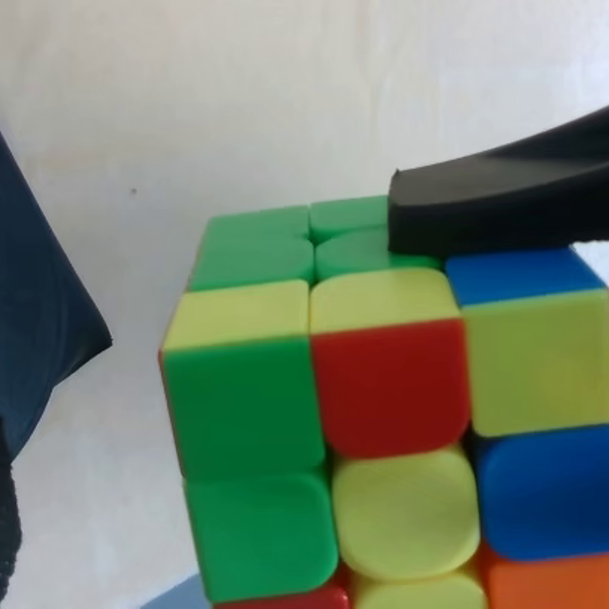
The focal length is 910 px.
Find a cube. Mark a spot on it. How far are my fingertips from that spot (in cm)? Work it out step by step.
Where the fingertips would meet: pixel (387, 464), depth: about 12.0 cm
Cube: pixel (536, 309), depth: about 11.3 cm
Ahead = object depth - fingertip depth = 11.3 - 12.0 = -0.7 cm
Right of the fingertips: about 1.8 cm
Down from the fingertips: about -2.1 cm
Straight-line distance = sqrt(ahead^2 + right^2 + down^2) = sqrt((-0.7)^2 + 1.8^2 + (-2.1)^2) = 2.9 cm
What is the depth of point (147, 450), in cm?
39.0
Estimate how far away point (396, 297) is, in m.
0.121
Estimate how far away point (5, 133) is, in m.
0.335
